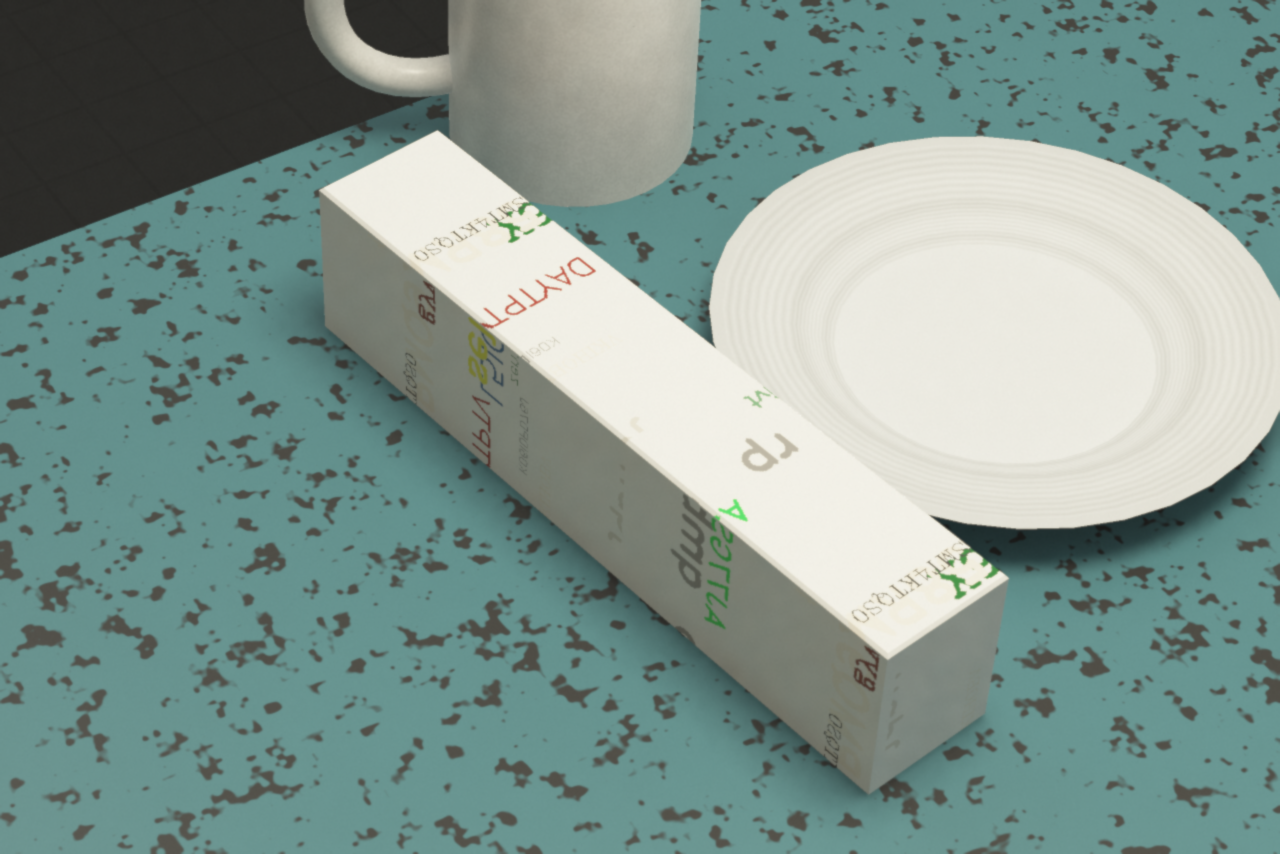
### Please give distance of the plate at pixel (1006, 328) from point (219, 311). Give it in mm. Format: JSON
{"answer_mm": 195}

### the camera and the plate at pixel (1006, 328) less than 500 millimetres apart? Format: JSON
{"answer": false}

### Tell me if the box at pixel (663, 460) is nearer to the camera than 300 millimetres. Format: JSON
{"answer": false}

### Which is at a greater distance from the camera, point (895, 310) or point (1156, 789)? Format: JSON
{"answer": "point (895, 310)"}

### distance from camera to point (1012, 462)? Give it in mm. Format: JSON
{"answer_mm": 736}

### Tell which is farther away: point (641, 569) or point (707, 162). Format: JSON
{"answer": "point (707, 162)"}

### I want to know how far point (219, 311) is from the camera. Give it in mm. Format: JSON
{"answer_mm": 769}

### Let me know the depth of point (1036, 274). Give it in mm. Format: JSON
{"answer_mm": 785}

